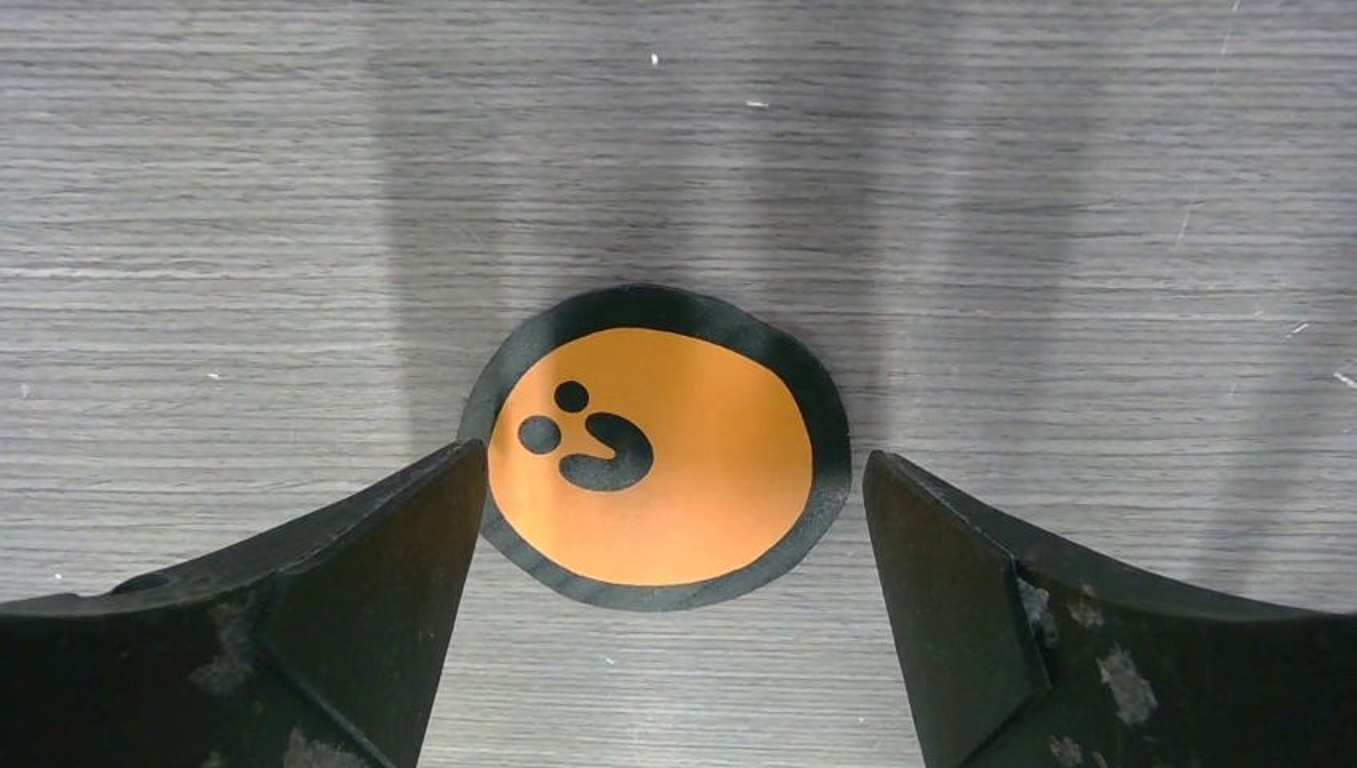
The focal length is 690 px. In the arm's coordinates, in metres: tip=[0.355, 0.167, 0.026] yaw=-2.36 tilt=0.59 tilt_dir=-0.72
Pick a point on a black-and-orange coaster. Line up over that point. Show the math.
Black-and-orange coaster: pixel (656, 416)
Where the gripper would land: (672, 444)
Offset right in the picture ≈ -0.004 m
Offset up in the picture ≈ 0.006 m
Picture right, in the arm's axes = (cos(yaw), sin(yaw)) = (cos(-2.36), sin(-2.36)) = (-0.710, -0.704)
Picture up, in the arm's axes = (-sin(yaw), cos(yaw)) = (0.704, -0.710)
Move = offset right * picture right + offset up * picture up = -0.004 * (-0.710, -0.704) + 0.006 * (0.704, -0.710) = (0.007, -0.001) m
Goal = tip + move = (0.355, 0.167) + (0.007, -0.001) = (0.362, 0.166) m
Length of the move = sqrt(0.007^2 + (-0.001)^2) = 0.007 m
Lined up before the move (within 0.02 m)? 0.007 < 0.02, so yes
